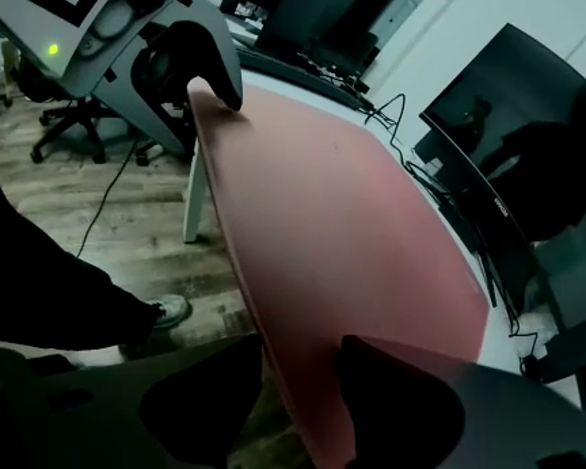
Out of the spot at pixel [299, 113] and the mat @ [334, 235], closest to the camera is the mat @ [334, 235].
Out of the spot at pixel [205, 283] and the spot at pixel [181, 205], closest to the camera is the spot at pixel [205, 283].
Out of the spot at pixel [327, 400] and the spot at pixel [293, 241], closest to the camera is the spot at pixel [327, 400].
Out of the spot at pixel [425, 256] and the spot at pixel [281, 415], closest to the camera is the spot at pixel [425, 256].
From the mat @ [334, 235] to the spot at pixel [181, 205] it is 1109 mm.
